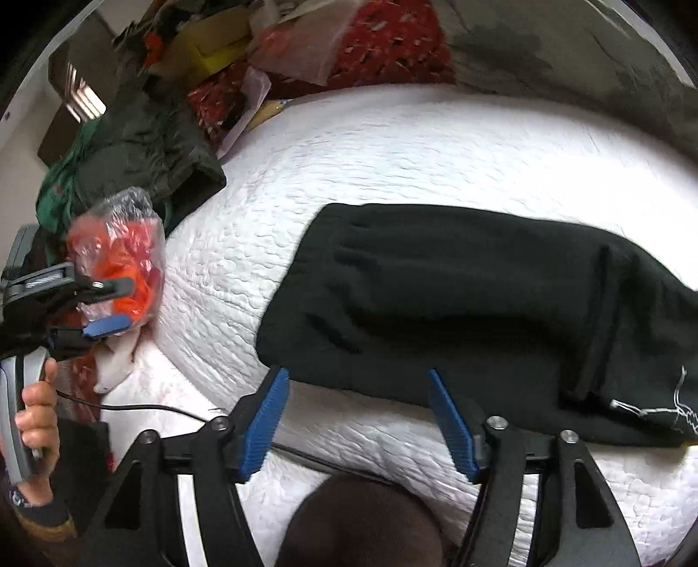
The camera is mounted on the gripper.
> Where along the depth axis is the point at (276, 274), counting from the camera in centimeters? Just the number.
25.3
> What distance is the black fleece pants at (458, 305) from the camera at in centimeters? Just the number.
13.9
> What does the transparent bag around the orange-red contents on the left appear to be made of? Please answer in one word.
Plastic
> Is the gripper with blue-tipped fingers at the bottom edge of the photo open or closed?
The gripper is open.
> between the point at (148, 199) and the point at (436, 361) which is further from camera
point at (148, 199)
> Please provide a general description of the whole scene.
A black garment with a white drawstring lies folded on a white, textured bed-like surface. Assorted fabrics, bags and other items are piled along the far edge and the left side. A hand holding a second gripper device is visible at the left, and blue-tipped fingers extend into view from the bottom.
